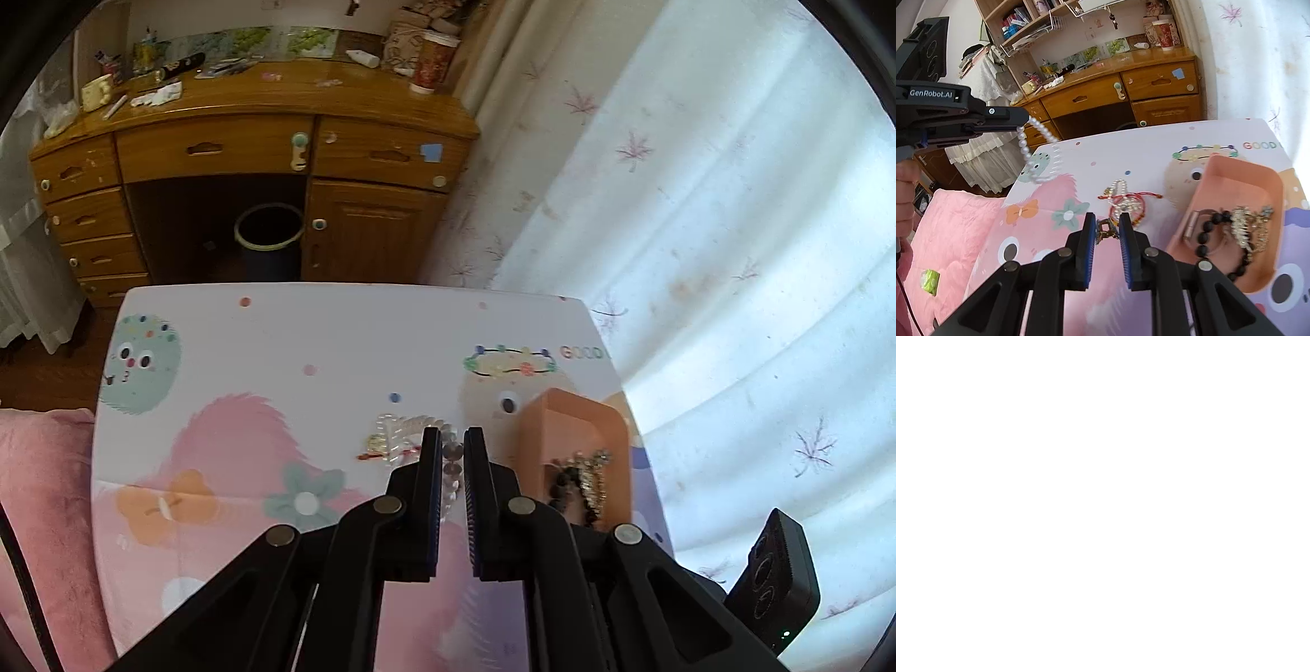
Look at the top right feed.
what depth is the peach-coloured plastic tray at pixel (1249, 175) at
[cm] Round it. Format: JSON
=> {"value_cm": 20}
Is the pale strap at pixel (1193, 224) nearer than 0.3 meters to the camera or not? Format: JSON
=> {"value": true}
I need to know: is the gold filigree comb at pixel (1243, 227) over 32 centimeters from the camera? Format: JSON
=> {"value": false}
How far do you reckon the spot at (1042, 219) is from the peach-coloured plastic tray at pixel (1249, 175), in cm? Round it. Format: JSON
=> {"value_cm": 38}
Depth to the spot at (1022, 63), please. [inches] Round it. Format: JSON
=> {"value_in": 45}
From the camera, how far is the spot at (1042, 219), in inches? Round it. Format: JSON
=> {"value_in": 13}
